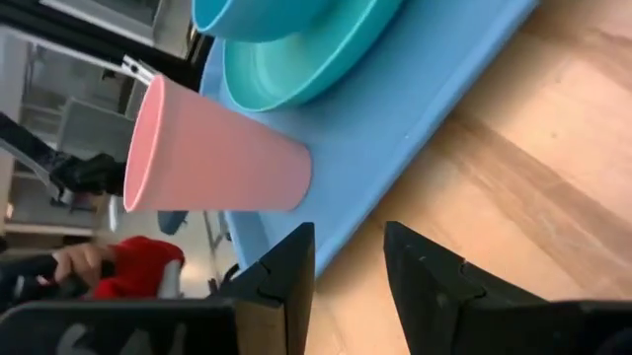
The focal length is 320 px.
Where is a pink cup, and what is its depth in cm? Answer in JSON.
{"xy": [211, 162], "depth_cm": 17.7}
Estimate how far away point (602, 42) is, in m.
0.11
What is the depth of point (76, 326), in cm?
3.4
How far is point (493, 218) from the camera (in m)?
0.13
